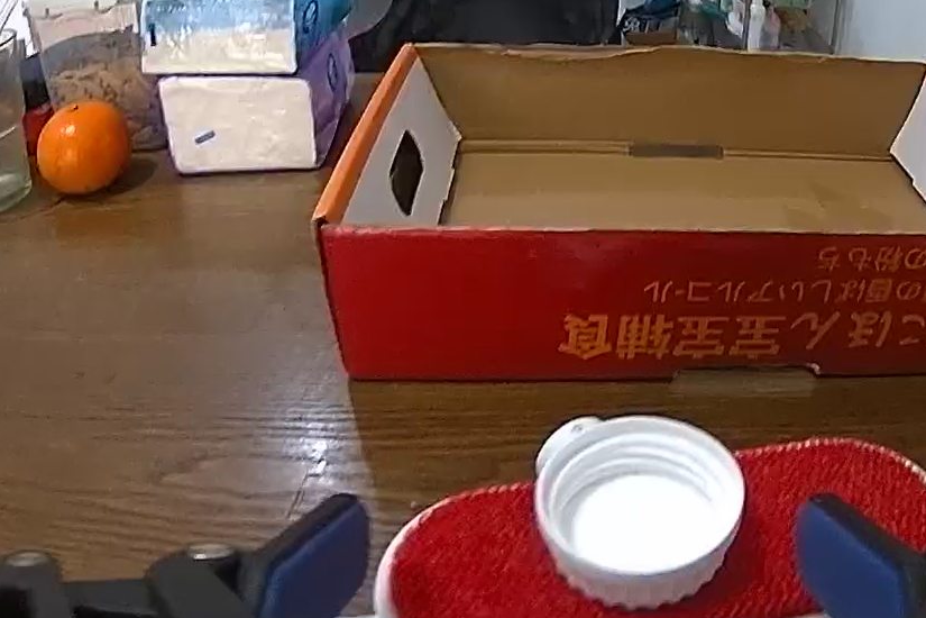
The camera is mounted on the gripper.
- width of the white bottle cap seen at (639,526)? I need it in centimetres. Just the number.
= 4.0
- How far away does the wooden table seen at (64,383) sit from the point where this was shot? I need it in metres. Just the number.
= 0.318
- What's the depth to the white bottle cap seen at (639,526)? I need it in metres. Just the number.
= 0.161
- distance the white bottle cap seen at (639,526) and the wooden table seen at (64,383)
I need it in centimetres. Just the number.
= 28.7
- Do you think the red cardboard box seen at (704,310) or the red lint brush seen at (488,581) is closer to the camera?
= red lint brush
